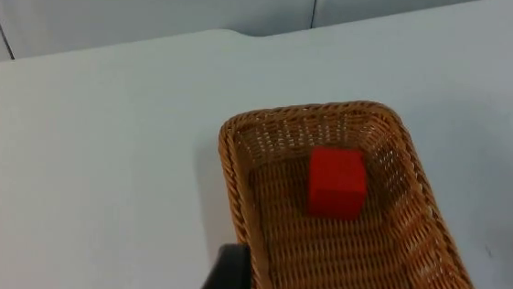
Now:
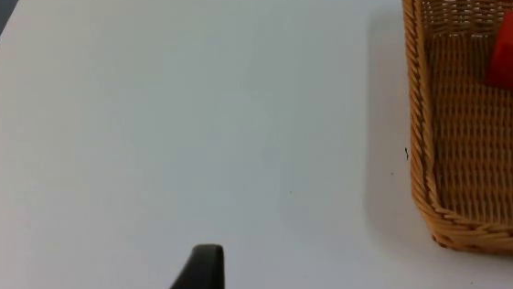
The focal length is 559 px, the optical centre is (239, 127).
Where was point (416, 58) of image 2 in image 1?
[242, 224]
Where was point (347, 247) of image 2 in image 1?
out of view
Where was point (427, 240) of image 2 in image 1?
out of view
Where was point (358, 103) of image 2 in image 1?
[199, 259]
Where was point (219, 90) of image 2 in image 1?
[53, 277]
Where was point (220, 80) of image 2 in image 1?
[54, 264]
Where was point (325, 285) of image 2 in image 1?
out of view
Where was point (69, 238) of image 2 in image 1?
out of view
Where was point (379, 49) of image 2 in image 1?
[208, 188]
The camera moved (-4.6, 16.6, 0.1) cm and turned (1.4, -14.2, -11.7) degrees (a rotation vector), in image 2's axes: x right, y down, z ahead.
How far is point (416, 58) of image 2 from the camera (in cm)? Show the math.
In image 1: (242, 224)
Lens distortion: small
Corrected for the turn = (242, 224) rotated by (-1.4, 14.2, 11.7) degrees = (361, 254)
Shift in y = 254 - 58 = 196 px
Pixels from centre = 254 - 127 = 127 px
Depth = (focal length * move down - pixels from centre * move ahead) / shift = (559 * 16.6 - 127 * 0.1) / 196 = (9279.4 - 12.7) / 196 = 9266.7 / 196 = 47.3 cm
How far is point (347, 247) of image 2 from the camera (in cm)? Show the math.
In image 1: out of view, so can't triangulate
Estimated depth ≈ 43.5 cm
